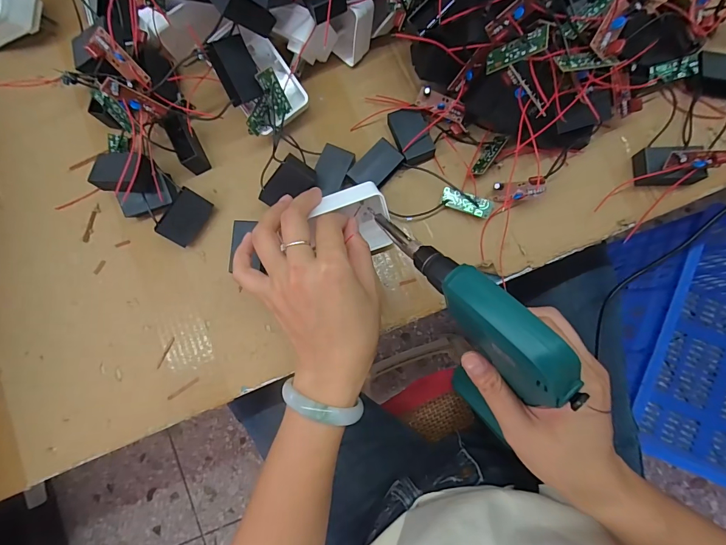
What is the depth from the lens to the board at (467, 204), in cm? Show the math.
Edges: (442, 195), (492, 211)
Real span across the view ≈ 4.7 cm
Span in pixels = √((492 − 442)² + (211 − 195)²) = 52 px
Focal length ≈ 370 px
Depth = focal length × real span ÷ span in pixels = 370 × 4.7 ÷ 52 = 33.4 cm
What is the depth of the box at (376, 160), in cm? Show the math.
Edges: (391, 144), (354, 184)
Real span across the view ≈ 5.1 cm
Span in pixels = √((391 − 354)² + (184 − 144)²) = 54 px
Depth = focal length × real span ÷ span in pixels = 370 × 5.1 ÷ 54 = 34.9 cm
